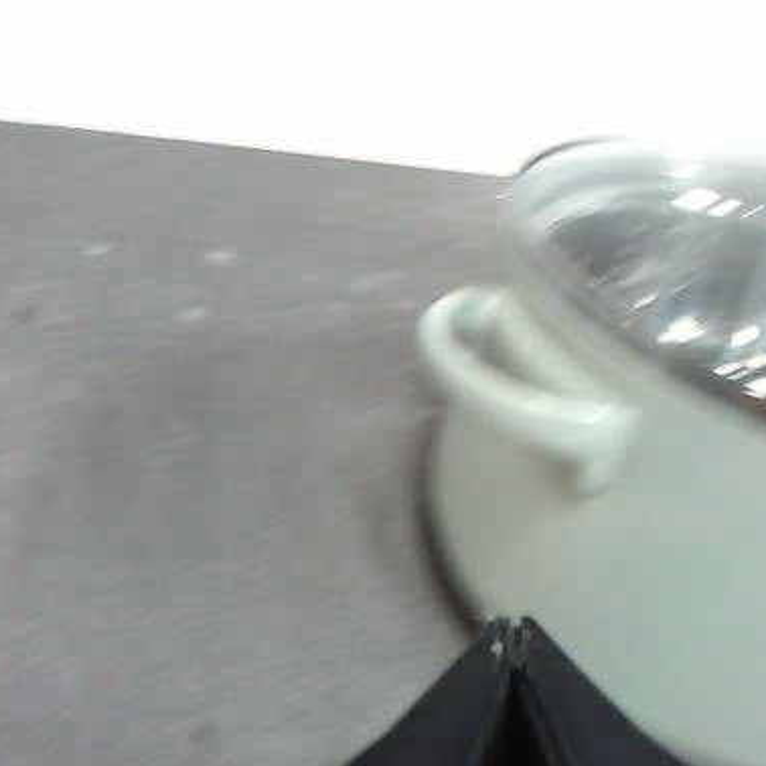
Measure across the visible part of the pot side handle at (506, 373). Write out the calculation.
Physical size ≈ 7.0 cm
Edges: (431, 306), (613, 469)
Size in pixels = √((613 − 431)² + (469 − 306)²) = 244 px
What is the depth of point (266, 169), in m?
0.660
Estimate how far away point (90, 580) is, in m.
0.315
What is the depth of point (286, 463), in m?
0.390
